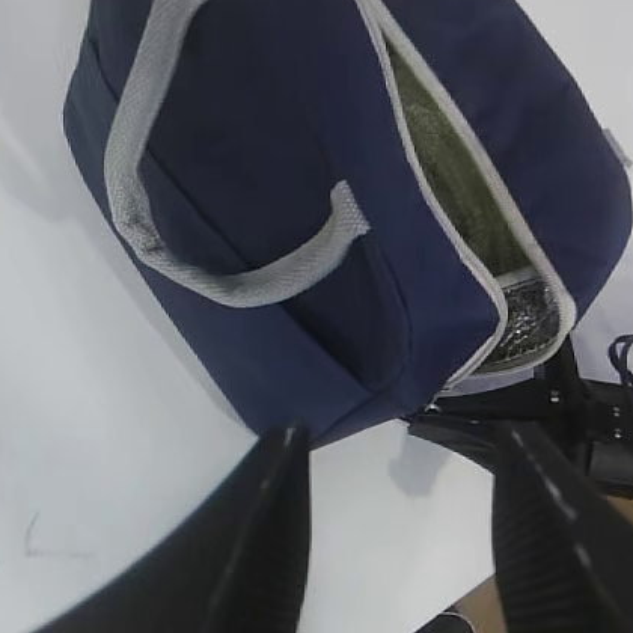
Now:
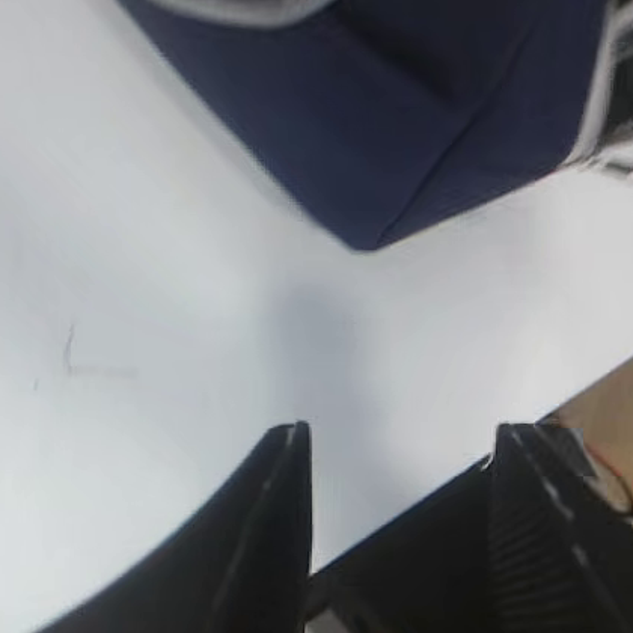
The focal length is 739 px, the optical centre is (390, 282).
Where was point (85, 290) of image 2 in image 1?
[53, 477]
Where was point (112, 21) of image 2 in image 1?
[107, 246]
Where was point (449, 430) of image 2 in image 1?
[369, 617]
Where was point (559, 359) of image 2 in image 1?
[466, 550]
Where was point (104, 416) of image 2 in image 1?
[55, 600]
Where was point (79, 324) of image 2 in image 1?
[43, 510]
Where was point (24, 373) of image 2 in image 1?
out of view
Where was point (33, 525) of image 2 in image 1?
out of view
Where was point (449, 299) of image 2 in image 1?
[374, 492]
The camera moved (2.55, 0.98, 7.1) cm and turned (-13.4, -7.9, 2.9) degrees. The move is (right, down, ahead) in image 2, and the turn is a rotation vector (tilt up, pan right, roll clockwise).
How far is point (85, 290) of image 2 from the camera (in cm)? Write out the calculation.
Match in image 1: (53, 477)
Lens distortion: small
Without the rotation = (53, 477) rotated by (13.4, 7.9, -2.9) degrees = (184, 307)
Parallax in x = 184 - 85 = 99 px
Pixels from centre = 184 - 390 = -206 px
Depth = (focal length · move right - pixels from centre · move ahead) / parallax = (739 · 2.55 - (-206) · 7.1) / 99 = (1884.45 - (-1462.6)) / 99 = 3347.05 / 99 = 33.8 cm
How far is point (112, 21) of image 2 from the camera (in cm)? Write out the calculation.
Match in image 1: (107, 246)
Lens distortion: small
Without the rotation = (107, 246) rotated by (13.4, 7.9, -2.9) degrees = (205, 85)
Parallax in x = 205 - 112 = 93 px
Pixels from centre = 205 - 390 = -185 px
Depth = (focal length · move right - pixels from centre · move ahead) / parallax = (739 · 2.55 - (-185) · 7.1) / 93 = (1884.45 - (-1313.5)) / 93 = 3197.95 / 93 = 34.4 cm
